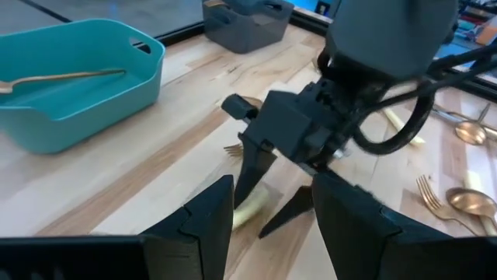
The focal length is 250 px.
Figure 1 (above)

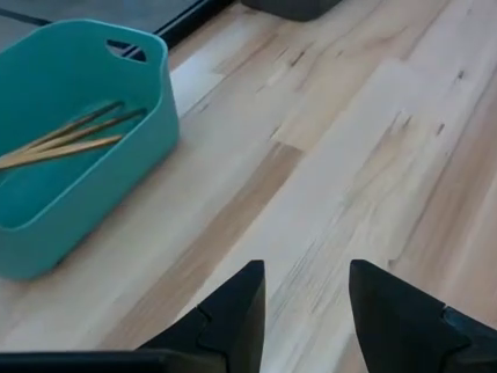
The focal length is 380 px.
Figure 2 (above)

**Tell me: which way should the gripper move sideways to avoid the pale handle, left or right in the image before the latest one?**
Left.

